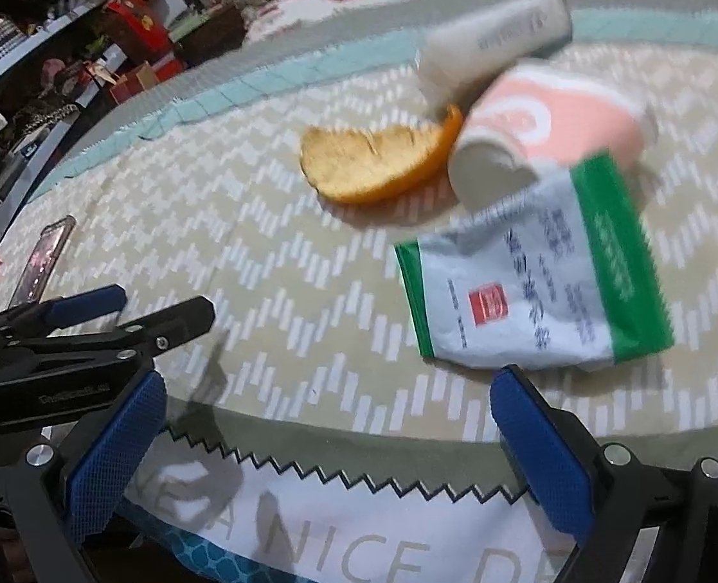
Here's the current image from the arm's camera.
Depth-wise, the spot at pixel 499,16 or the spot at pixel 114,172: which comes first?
the spot at pixel 499,16
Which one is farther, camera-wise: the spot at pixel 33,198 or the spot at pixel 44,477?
the spot at pixel 33,198
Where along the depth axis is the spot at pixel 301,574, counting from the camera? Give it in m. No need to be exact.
approximately 0.12 metres
